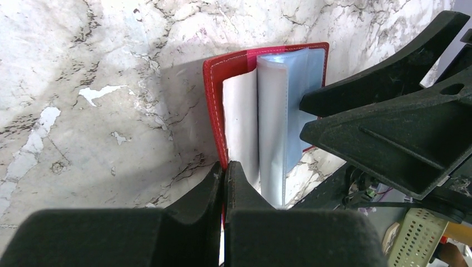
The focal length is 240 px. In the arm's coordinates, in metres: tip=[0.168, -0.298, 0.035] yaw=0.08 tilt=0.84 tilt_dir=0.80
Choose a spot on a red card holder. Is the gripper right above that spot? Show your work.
Red card holder: at (231, 64)
Where the gripper would land: (202, 152)
Offset right in the picture ≈ 0.005 m
Offset up in the picture ≈ 0.060 m
Picture right, in the arm's axes = (cos(yaw), sin(yaw)) = (cos(0.08), sin(0.08)) = (0.997, 0.080)
Picture up, in the arm's axes = (-sin(yaw), cos(yaw)) = (-0.080, 0.997)
Move = offset right × picture right + offset up × picture up = 0.005 × (0.997, 0.080) + 0.060 × (-0.080, 0.997) = (0.000, 0.060) m
Target = tip + move = (0.168, -0.298) + (0.000, 0.060) = (0.168, -0.238) m
Length of the move = √(0.000² + 0.060²) = 0.060 m
Lined up (within 0.02 m)? 0.060 ≥ 0.02, so no
